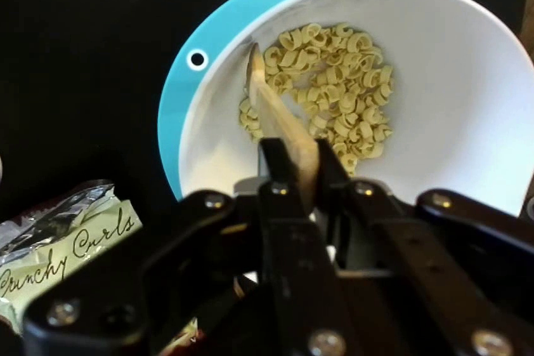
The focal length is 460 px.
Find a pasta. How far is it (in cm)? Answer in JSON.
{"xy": [326, 67], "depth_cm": 48.7}
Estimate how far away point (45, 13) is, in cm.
46.1
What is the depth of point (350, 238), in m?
0.126
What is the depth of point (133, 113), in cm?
50.9
